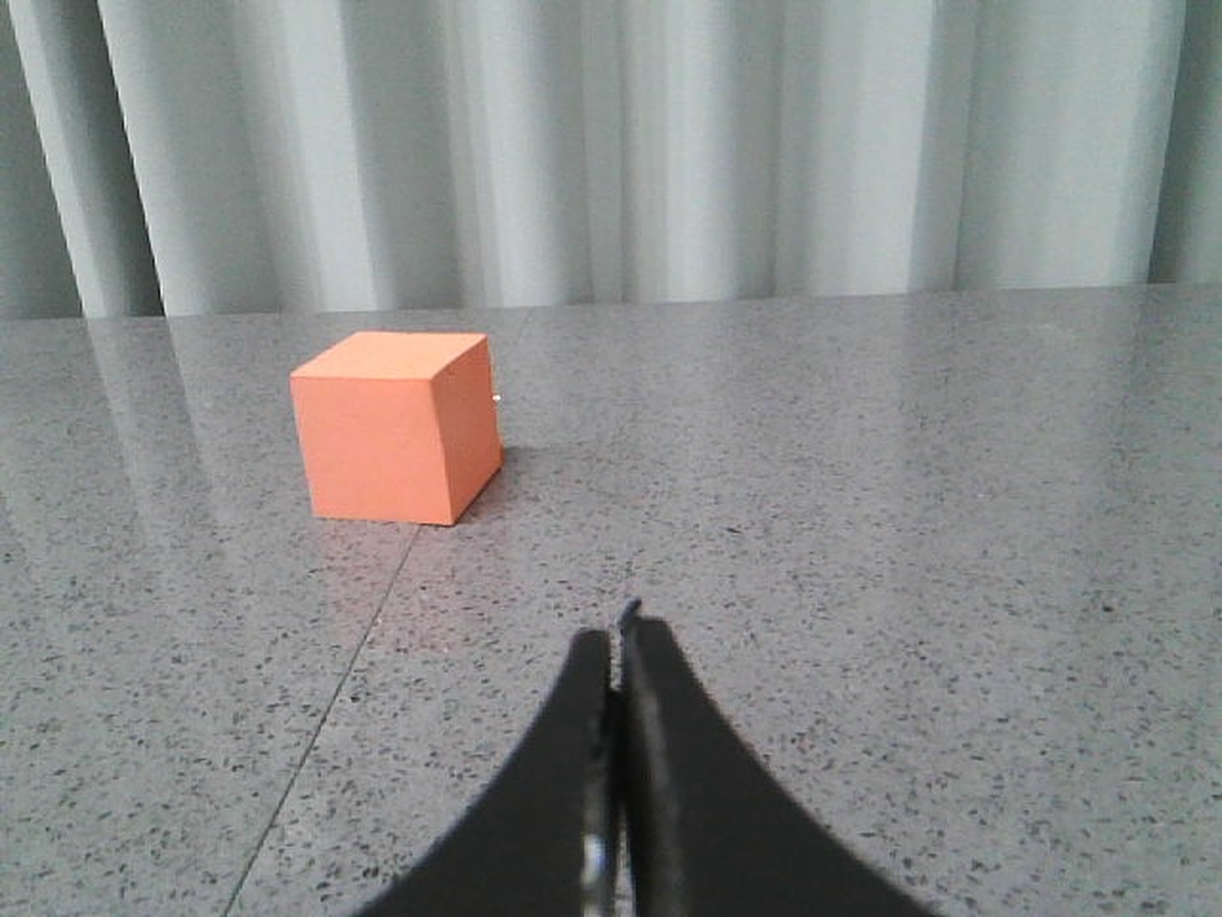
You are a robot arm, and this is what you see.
width of the orange cube at (396,411) (m): 0.08
